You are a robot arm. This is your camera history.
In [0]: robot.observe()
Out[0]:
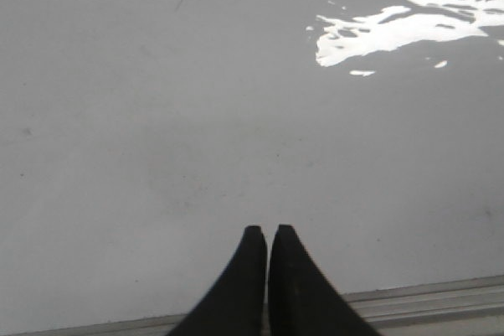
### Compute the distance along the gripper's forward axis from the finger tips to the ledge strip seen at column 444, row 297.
1.4 centimetres

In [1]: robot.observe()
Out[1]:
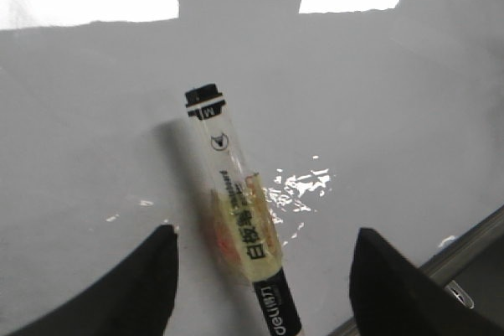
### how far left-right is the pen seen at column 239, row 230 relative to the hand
1.0 centimetres to the left

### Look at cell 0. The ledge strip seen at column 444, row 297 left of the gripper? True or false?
False

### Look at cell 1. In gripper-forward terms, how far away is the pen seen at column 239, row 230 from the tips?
3.7 centimetres

